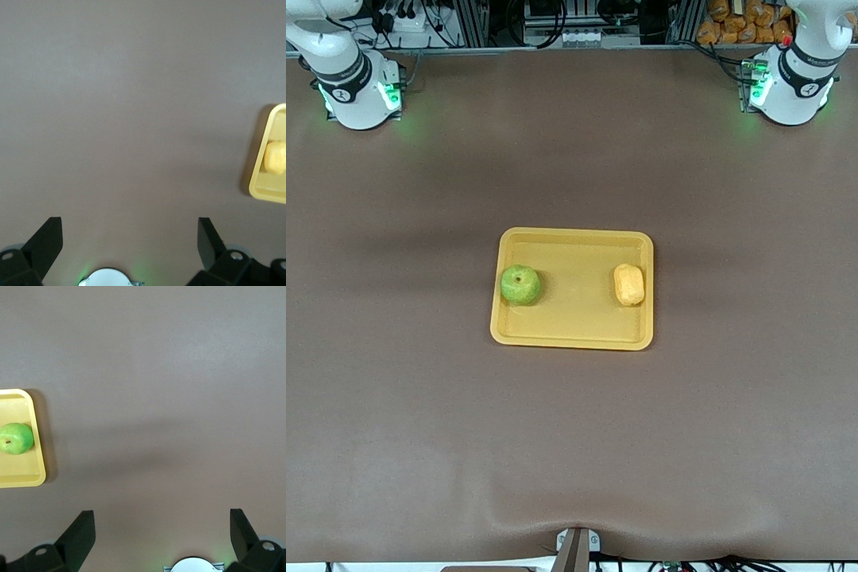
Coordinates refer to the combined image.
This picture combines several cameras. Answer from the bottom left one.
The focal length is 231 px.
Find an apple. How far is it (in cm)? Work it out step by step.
Pixel: (13, 438)
Opposite edges: (14, 422), (14, 454)
Size in the image = 454 − 422 = 32 px
Physical size ≈ 8.1 cm
Depth = focal length × physical size / size in the image = 231 × 8.1 / 32 = 58.5 cm
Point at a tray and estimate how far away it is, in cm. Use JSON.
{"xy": [9, 468], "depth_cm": 63.9}
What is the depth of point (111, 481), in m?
0.649
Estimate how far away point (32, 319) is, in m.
0.565
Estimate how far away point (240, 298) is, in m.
0.542
